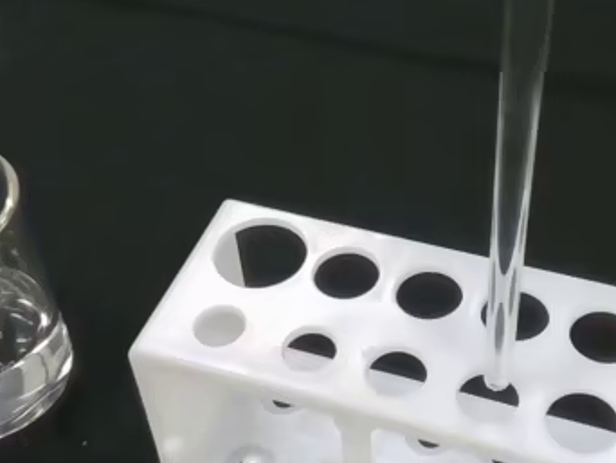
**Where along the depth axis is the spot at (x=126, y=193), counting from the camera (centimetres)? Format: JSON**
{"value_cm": 53.0}

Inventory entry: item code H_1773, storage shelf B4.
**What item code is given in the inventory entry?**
H_1773

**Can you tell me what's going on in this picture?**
A clear glass tube or rod stands upright at a white rack with round holes, with part of a clear glass vessel at the left, all against a dark background.

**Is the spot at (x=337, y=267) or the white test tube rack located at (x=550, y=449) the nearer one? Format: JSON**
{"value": "white test tube rack located at (x=550, y=449)"}

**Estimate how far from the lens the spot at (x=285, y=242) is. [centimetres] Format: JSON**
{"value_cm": 42.5}

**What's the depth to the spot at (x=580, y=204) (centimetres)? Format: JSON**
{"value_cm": 50.0}

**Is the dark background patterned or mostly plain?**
Mostly plain

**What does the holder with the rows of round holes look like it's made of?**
White plastic

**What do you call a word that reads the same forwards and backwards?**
It is called a palindrome.

